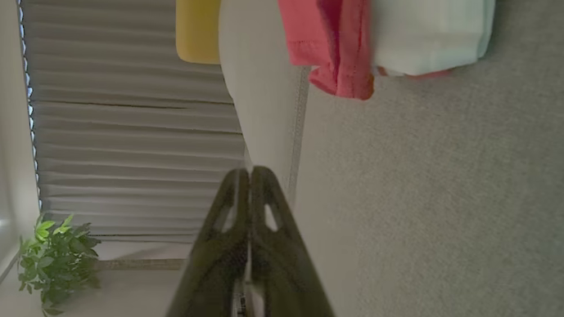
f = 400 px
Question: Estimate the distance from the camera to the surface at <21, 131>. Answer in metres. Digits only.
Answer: 3.63

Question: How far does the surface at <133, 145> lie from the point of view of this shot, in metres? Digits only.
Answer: 3.93

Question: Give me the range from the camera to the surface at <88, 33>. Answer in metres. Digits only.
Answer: 3.49

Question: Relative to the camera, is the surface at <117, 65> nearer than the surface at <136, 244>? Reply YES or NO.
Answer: YES

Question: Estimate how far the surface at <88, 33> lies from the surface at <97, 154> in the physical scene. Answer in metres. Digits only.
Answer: 1.17

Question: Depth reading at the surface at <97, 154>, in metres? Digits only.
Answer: 3.89

